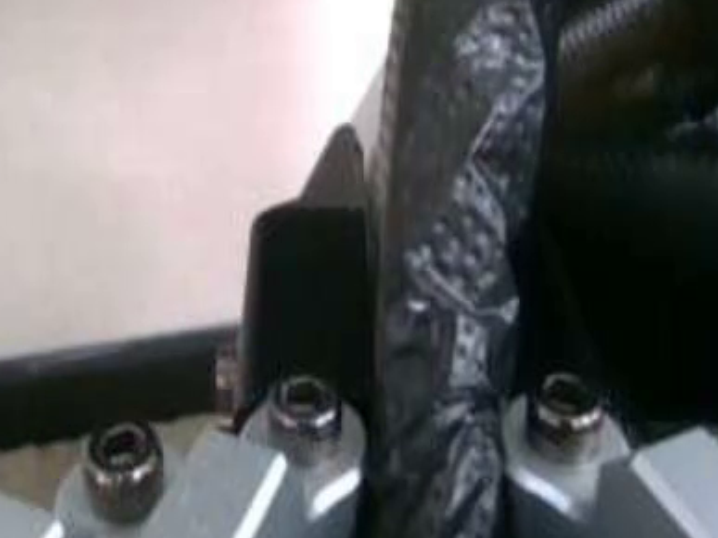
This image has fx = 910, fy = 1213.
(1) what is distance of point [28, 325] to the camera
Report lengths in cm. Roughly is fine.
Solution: Approx. 47 cm
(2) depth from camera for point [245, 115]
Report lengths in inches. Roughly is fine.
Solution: Approx. 17 in
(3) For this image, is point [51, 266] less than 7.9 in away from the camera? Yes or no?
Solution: No
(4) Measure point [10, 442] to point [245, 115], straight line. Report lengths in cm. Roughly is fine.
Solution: Approx. 20 cm
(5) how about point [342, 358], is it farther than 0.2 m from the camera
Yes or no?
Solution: No
